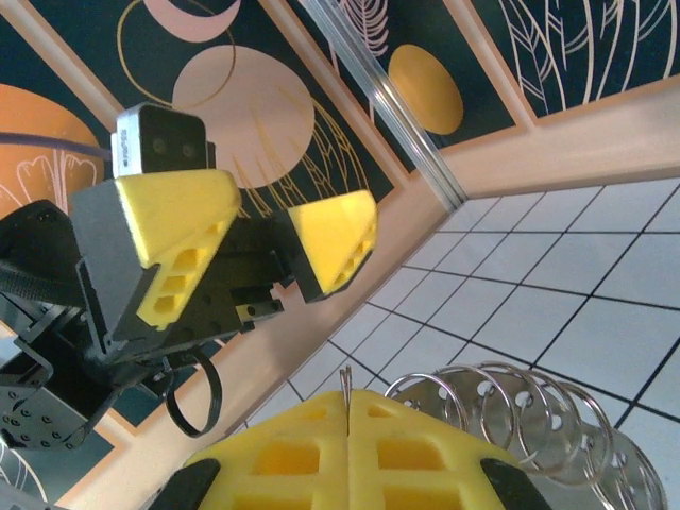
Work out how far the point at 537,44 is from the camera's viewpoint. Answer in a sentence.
The point at 537,44 sits about 53.8 centimetres away.
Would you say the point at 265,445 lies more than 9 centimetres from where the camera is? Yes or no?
no
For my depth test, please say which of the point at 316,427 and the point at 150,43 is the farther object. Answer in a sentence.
The point at 150,43 is further away.
